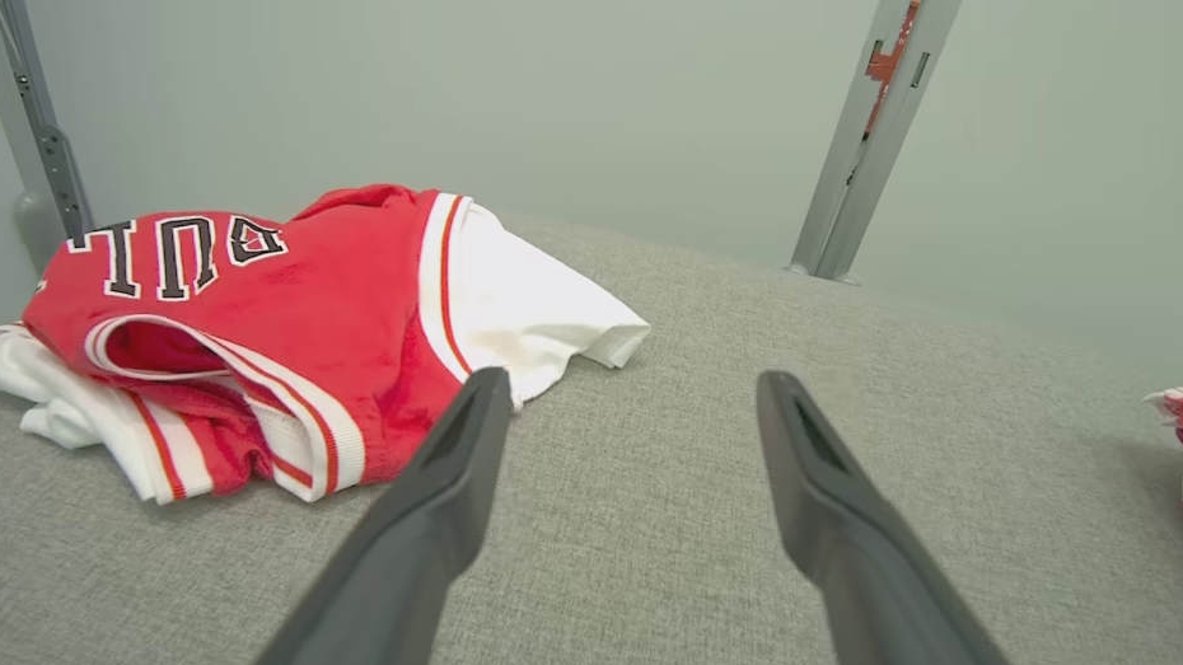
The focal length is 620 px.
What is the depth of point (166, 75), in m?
0.737
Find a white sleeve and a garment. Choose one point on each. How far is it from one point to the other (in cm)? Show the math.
White sleeve: at (538, 317), depth ~ 28.6 cm
Garment: at (305, 298), depth ~ 26.9 cm
Gap across the image ~ 10.0 cm
Depth gap = 28.6 - 26.9 = 1.7 cm
Distance = sqrt(gap across the image**2 + depth gap**2) = sqrt(10.0**2 + 1.7**2) = 10.1 cm
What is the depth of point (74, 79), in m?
0.751
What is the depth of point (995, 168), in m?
0.681
